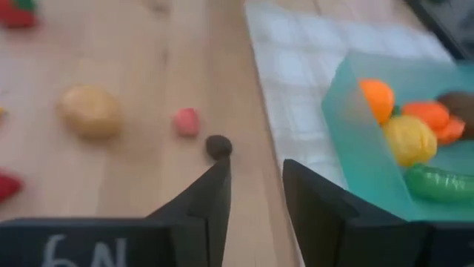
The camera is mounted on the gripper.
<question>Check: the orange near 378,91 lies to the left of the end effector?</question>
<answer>No.</answer>
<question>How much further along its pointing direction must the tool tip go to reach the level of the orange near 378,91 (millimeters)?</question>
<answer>151 millimeters.</answer>
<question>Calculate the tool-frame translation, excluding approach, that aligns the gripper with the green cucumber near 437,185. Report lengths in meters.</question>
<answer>Right: 0.186 meters / down: 0.075 meters.</answer>
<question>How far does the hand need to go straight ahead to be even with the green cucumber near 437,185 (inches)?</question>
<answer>4.1 inches.</answer>
